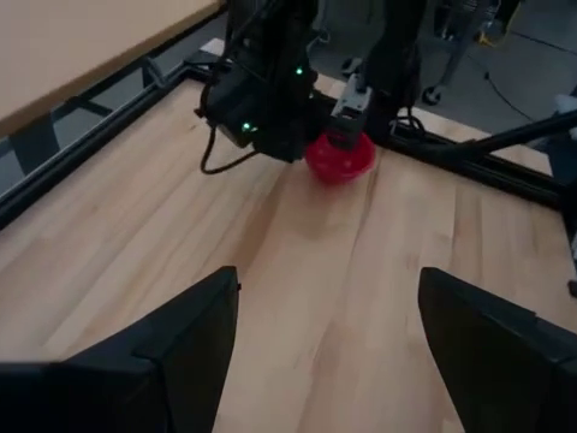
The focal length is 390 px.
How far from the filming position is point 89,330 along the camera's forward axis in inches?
15.53

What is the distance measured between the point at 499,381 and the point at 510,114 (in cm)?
336.4

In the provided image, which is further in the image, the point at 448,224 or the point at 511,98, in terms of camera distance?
the point at 511,98

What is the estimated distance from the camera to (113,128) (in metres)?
0.59

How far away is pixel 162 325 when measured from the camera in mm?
70

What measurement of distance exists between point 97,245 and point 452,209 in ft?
1.71

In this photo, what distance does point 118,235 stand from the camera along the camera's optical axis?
0.48 m

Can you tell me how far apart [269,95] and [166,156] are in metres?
0.24

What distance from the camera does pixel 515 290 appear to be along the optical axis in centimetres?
53.0

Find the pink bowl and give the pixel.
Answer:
[338,156]

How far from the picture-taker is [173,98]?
2.270ft

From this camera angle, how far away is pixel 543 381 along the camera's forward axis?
6.0 centimetres

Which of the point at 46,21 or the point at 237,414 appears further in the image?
the point at 46,21

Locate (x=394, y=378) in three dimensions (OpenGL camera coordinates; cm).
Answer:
(11.6, -17.5, -41.6)

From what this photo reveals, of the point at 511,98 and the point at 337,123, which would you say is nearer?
the point at 337,123

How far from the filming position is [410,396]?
0.41 meters

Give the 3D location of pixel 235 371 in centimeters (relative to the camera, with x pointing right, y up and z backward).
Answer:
(-5.4, -15.6, -39.4)

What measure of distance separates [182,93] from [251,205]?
0.964 feet
